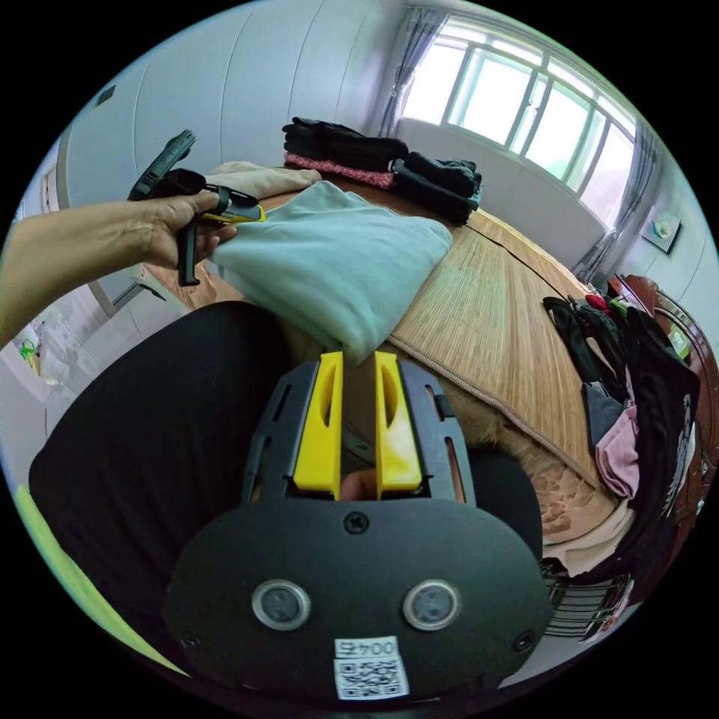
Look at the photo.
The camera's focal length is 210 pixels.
Relative to the camera, point (338, 332) sits at a depth of 17 cm.
In this image, the depth of point (479, 473) is roughly 15 cm.
The 3D distance between point (485, 376) and point (322, 467) comes to 20 cm.
In this photo, of point (505, 395) and point (408, 252), the more distant one is point (408, 252).
